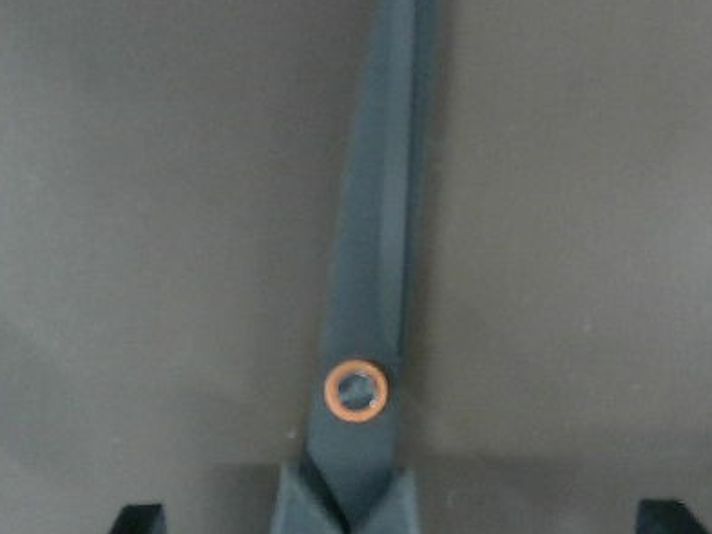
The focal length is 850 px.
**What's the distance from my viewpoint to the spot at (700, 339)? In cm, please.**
15.1

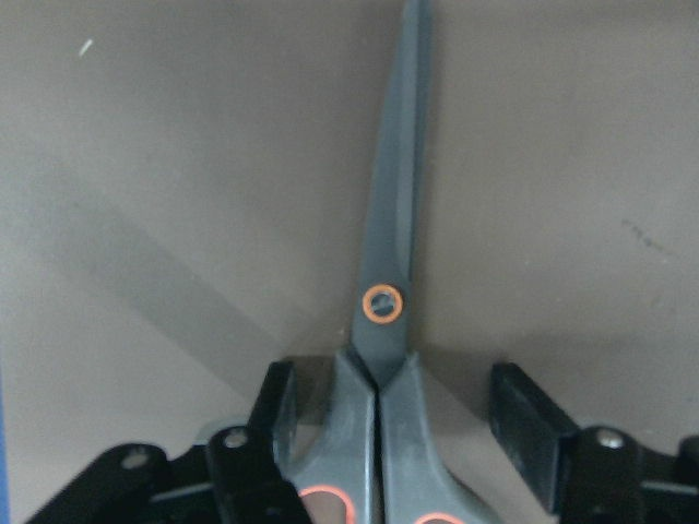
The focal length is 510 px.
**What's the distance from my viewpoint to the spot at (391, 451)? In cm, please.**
14.4

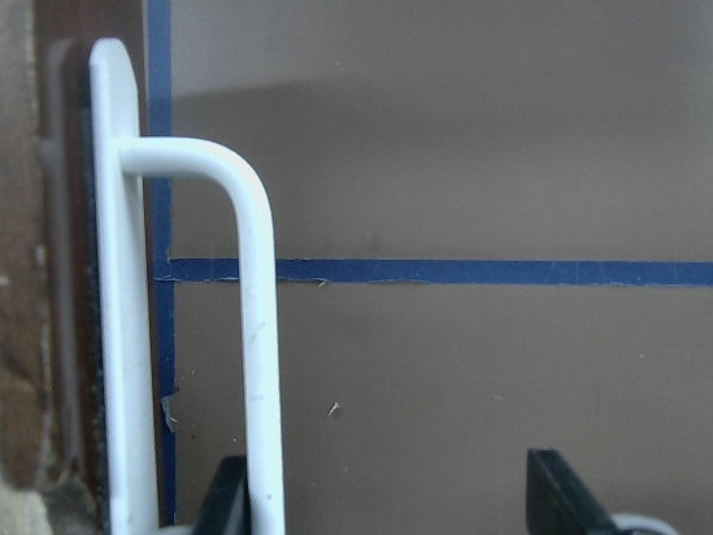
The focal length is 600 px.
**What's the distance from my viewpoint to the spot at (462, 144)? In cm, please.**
24.6

